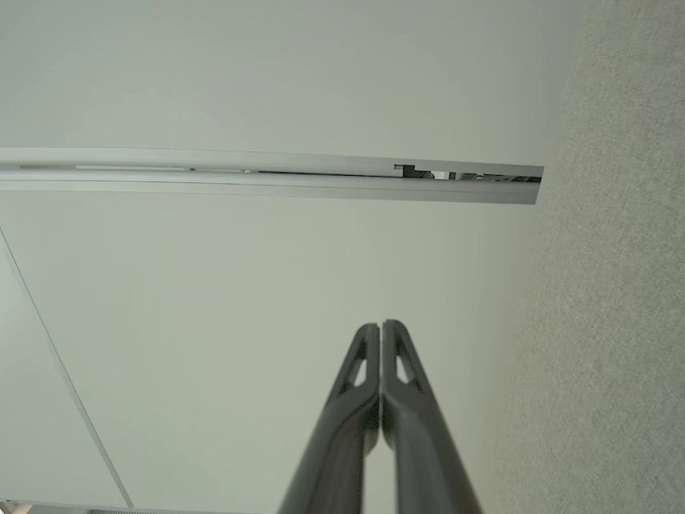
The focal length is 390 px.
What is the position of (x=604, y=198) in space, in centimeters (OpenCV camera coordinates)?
(17.2, -3.9, 24.4)

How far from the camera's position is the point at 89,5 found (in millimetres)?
494

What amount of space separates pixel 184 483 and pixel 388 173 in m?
0.834

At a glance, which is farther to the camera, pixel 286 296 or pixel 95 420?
pixel 95 420

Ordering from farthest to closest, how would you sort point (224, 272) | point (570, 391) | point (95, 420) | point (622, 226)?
point (95, 420), point (224, 272), point (570, 391), point (622, 226)

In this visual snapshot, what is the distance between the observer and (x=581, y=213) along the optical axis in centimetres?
27.7

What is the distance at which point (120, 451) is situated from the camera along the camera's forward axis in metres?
0.864

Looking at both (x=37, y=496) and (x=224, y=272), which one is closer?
(x=224, y=272)

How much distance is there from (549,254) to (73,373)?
2.754 feet

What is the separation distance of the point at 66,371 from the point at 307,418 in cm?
45.7

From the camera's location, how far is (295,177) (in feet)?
1.835

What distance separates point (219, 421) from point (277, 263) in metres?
0.388

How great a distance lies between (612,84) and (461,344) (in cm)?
48.9

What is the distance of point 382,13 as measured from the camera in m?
0.456

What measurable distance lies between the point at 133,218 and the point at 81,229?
0.087 meters

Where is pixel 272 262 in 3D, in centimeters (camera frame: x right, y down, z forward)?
(-10.7, 0.9, 61.8)

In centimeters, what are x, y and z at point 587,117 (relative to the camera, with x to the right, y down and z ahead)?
(18.3, -10.4, 27.9)

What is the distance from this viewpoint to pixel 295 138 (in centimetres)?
53.3

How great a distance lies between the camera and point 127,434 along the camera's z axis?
2.733ft

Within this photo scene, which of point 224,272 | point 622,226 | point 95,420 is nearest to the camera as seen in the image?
point 622,226

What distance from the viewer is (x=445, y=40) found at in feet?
1.511

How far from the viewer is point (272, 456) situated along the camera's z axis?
0.828m

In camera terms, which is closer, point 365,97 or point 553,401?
point 553,401
